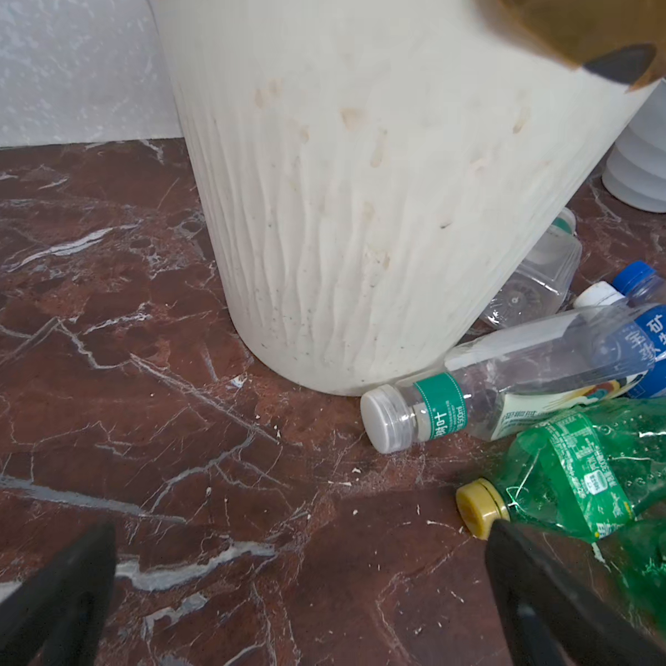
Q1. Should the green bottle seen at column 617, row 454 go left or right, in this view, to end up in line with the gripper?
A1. left

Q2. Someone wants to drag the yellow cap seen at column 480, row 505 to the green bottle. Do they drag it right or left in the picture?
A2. right

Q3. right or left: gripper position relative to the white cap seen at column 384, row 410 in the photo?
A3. left

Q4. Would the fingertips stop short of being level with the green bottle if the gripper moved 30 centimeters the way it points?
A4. no

